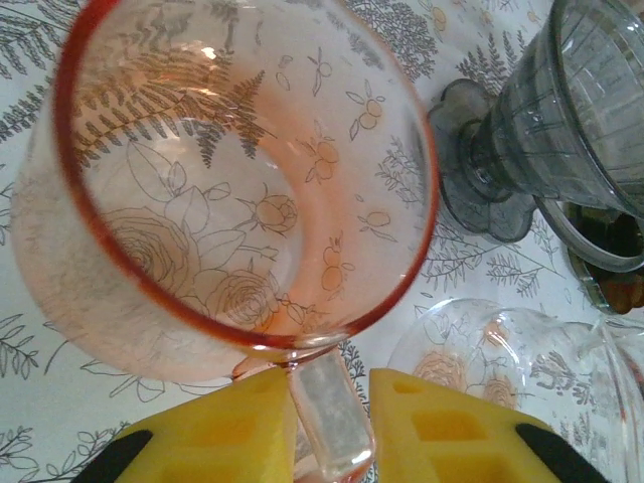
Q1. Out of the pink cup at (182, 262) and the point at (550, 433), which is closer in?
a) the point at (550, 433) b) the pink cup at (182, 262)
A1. a) the point at (550, 433)

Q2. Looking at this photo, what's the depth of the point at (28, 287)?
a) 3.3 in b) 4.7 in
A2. b) 4.7 in

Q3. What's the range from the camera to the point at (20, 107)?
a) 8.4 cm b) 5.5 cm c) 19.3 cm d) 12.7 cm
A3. d) 12.7 cm

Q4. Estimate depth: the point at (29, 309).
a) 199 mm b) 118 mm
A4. b) 118 mm

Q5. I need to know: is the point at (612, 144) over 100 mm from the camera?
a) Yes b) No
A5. a) Yes

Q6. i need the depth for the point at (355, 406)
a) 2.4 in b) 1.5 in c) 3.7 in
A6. c) 3.7 in

